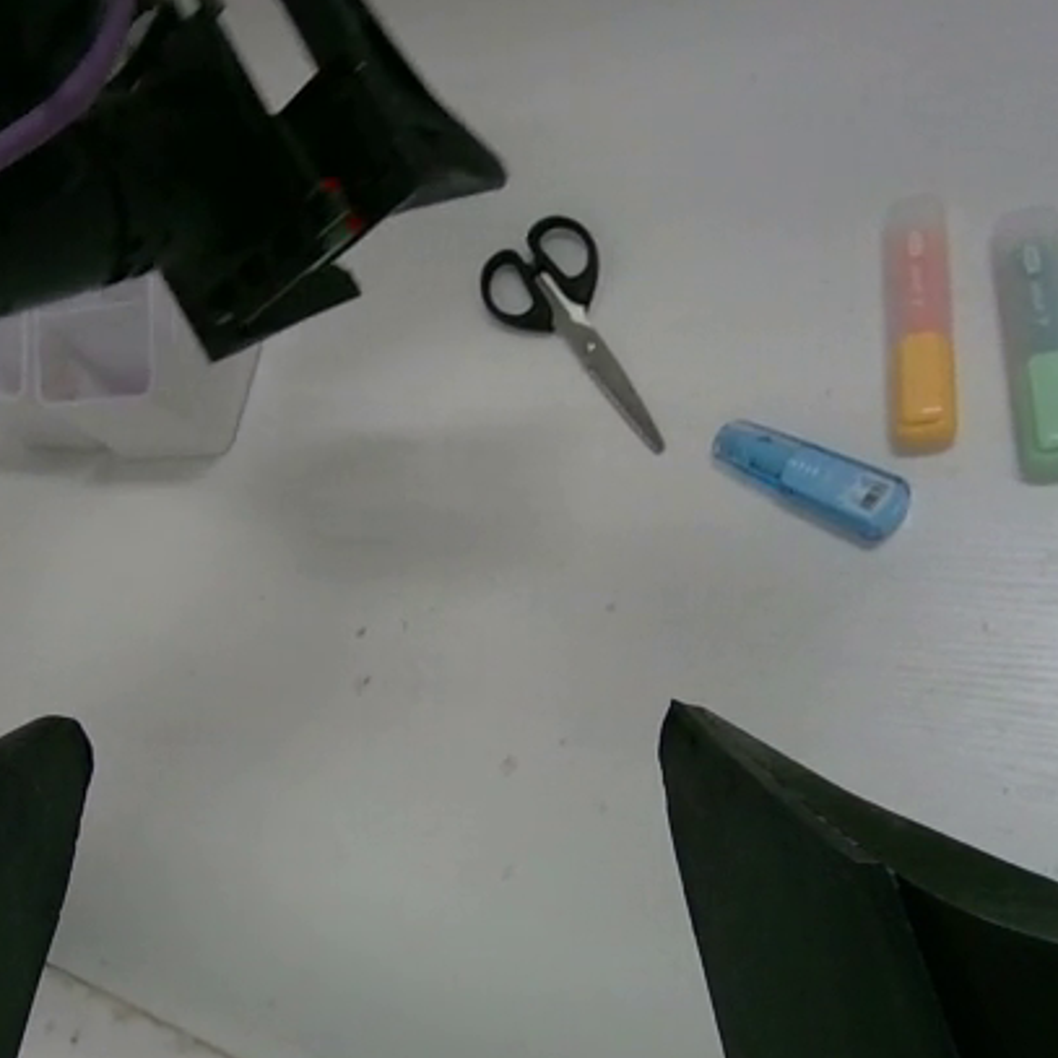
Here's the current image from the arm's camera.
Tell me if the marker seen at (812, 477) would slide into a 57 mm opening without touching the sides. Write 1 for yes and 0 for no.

1

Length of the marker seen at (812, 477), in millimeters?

87 mm

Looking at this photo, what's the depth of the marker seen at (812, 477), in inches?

16.4 in

